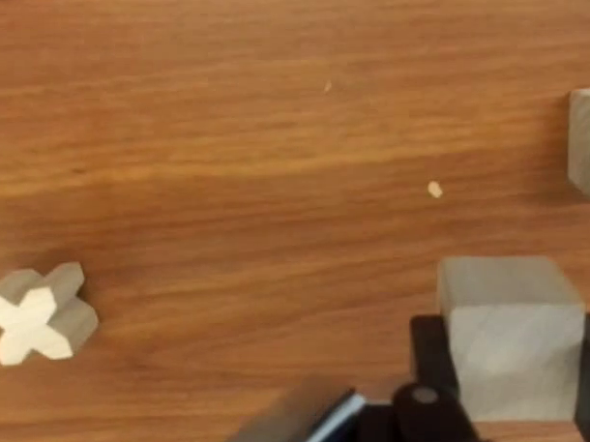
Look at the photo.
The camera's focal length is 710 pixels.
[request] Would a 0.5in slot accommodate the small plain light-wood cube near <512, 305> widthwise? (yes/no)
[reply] no
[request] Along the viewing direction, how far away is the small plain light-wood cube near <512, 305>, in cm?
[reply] Around 15.4cm.
